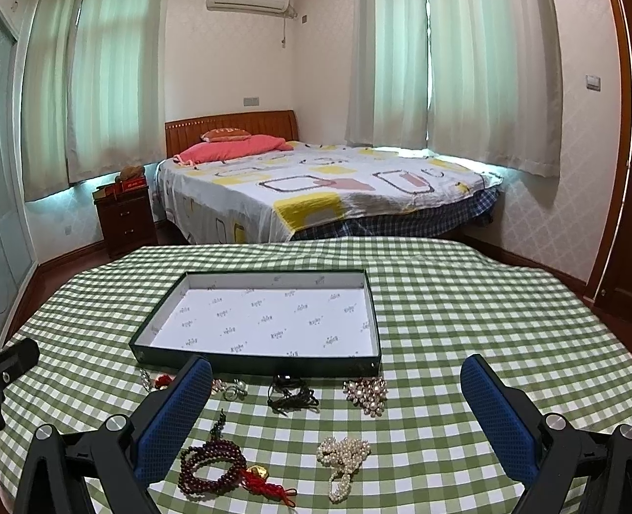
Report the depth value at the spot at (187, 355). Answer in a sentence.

Measured from the camera, the spot at (187, 355) is 0.33 m away.

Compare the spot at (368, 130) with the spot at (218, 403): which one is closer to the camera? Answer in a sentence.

Between the spot at (368, 130) and the spot at (218, 403), the one that comes first in depth is the spot at (218, 403).

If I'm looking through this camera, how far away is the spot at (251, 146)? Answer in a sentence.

The distance between the lens and the spot at (251, 146) is 2.30 m.

